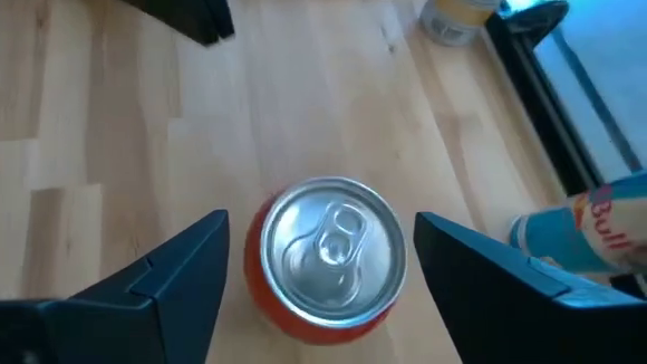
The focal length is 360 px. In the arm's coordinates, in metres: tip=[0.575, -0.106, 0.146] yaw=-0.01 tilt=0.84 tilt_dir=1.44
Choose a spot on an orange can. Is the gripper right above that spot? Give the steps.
Orange can: pixel (326, 249)
Where the gripper would land: (318, 245)
Gap right in the picture ≈ 0.003 m
Gap up in the picture ≈ -0.001 m
Picture right, in the arm's axes = (cos(yaw), sin(yaw)) = (cos(-0.01), sin(-0.01)) = (1.000, -0.010)
Picture up, in the arm's axes = (-sin(yaw), cos(yaw)) = (0.010, 1.000)
Move = gap right * picture right + gap up * picture up = 0.003 * (1.000, -0.010) + (-0.001) * (0.010, 1.000) = (0.003, -0.001) m
Target = tip + move = (0.575, -0.106) + (0.003, -0.001) = (0.578, -0.107) m
Length of the move = sqrt(0.003^2 + (-0.001)^2) = 0.003 m
Lined up (within 0.02 m)? 0.003 < 0.02, so yes
